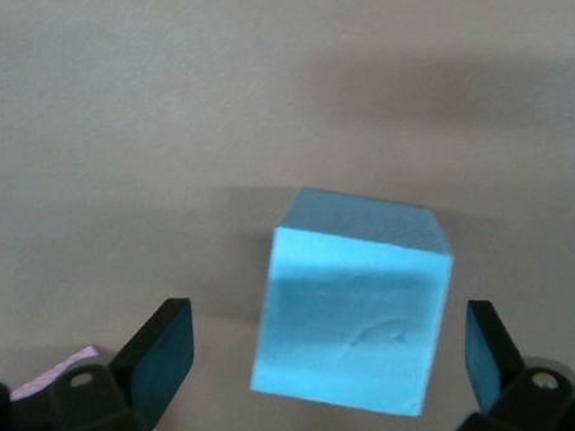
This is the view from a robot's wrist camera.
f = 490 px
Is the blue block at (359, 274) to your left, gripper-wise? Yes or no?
No.

